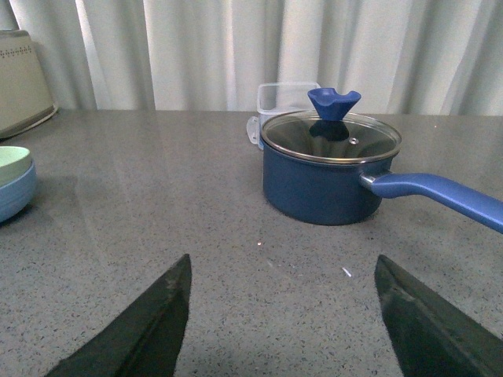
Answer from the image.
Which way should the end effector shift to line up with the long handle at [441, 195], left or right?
right
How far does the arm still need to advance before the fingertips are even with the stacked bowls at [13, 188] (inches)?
around 9.1 inches
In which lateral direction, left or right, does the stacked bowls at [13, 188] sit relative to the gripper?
left
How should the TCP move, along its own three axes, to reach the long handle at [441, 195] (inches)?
5.9 inches to the right, 2.5 inches down, 5.9 inches forward
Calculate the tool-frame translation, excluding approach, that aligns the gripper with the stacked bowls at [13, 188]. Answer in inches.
11.0 inches to the left, 4.1 inches down
